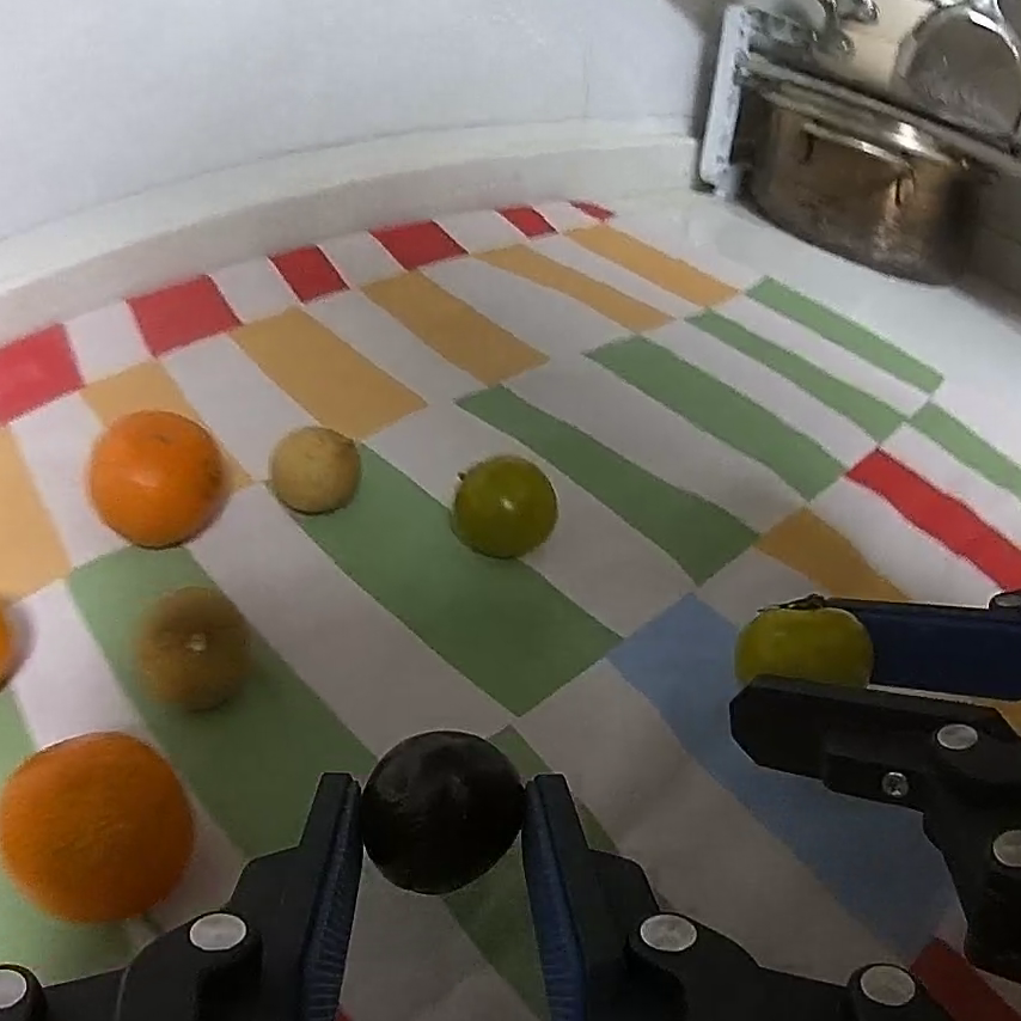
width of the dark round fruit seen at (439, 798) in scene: 1 inch
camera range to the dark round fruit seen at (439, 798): 4 inches
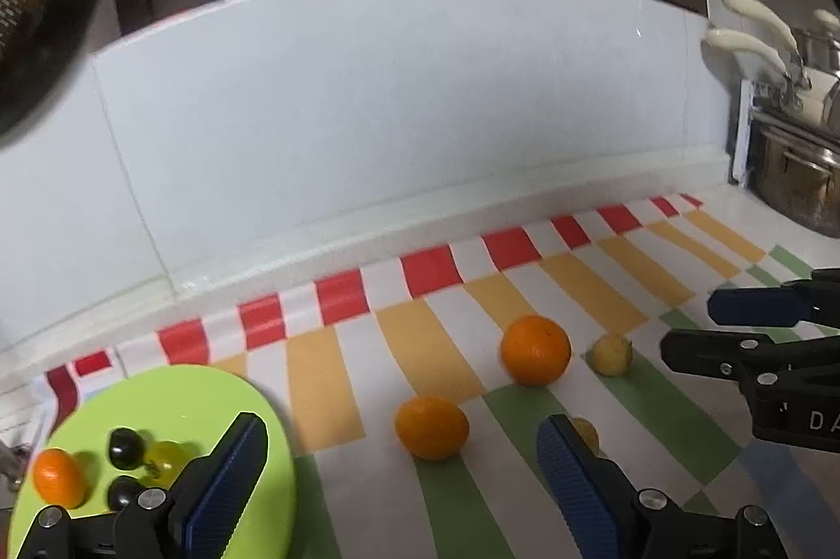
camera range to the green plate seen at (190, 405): 9 inches
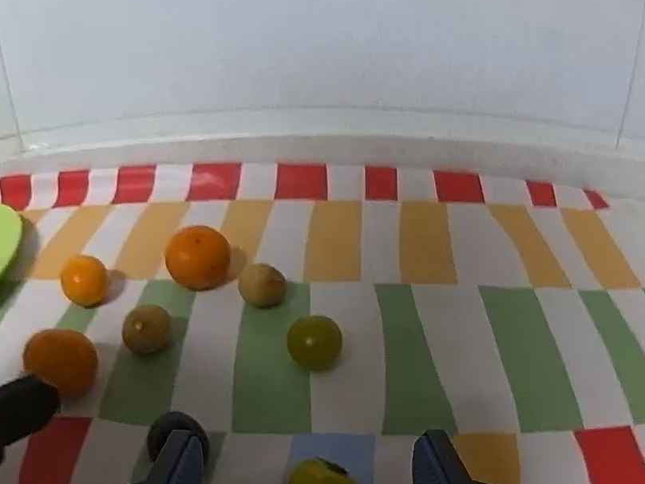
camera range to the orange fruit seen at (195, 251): 11 inches
